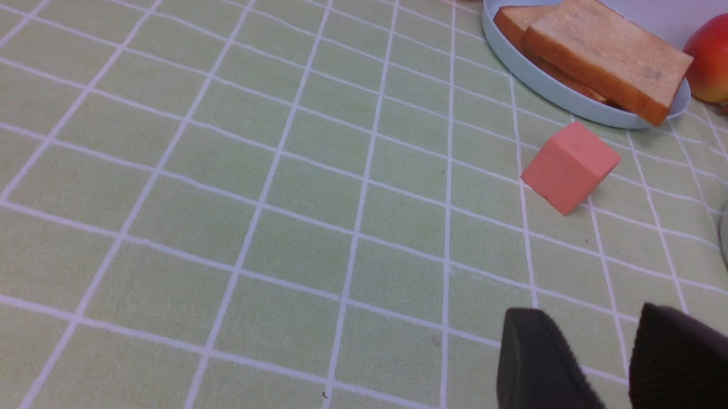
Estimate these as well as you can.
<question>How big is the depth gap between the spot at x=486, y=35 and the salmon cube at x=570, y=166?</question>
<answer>About 4.6 in</answer>
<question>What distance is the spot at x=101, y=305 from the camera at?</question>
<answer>About 8.3 in</answer>
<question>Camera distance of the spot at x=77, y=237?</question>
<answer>About 8.9 in</answer>
